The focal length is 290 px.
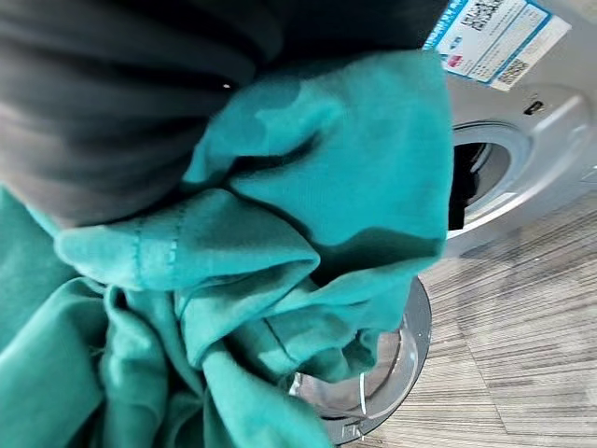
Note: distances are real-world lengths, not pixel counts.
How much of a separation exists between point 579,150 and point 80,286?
1.815 feet

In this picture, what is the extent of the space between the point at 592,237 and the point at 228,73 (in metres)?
0.837

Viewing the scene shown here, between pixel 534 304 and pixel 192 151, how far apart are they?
90.0cm

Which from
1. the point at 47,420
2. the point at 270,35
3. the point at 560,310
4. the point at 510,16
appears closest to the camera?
the point at 270,35

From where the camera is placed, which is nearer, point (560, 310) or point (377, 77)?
point (377, 77)

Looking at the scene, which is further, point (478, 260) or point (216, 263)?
point (478, 260)

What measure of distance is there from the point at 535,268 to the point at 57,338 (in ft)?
2.950

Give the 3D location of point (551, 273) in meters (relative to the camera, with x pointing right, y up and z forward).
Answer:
(0.608, -0.081, 0.665)

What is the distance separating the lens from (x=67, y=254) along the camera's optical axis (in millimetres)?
69

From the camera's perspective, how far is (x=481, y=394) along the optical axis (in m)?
0.827

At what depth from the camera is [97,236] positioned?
0.223ft

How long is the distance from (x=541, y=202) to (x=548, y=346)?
39.8cm

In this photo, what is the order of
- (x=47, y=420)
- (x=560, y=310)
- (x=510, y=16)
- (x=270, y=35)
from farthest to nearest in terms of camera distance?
(x=560, y=310)
(x=510, y=16)
(x=47, y=420)
(x=270, y=35)

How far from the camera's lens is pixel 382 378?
2.128 feet

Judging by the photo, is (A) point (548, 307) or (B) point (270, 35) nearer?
(B) point (270, 35)

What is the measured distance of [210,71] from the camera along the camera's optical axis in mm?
50

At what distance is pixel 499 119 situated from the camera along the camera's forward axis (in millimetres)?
319

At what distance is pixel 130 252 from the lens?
0.073 metres

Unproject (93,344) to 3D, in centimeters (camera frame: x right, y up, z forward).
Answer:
(-5.1, -2.9, 8.0)

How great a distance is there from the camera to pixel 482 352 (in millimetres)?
823

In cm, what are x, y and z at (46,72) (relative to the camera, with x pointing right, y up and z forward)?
(-3.3, 2.3, 4.1)

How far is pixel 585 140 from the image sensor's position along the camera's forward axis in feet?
1.203

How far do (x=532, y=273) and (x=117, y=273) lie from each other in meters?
0.897
